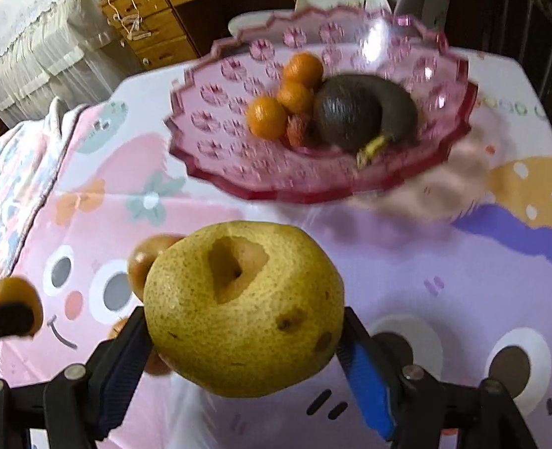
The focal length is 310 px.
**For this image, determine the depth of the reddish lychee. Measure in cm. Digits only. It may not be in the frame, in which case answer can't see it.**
25.4

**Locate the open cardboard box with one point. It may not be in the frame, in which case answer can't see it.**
can't see it

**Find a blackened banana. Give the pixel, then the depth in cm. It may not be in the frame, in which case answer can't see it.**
400,110, 21.8 centimetres

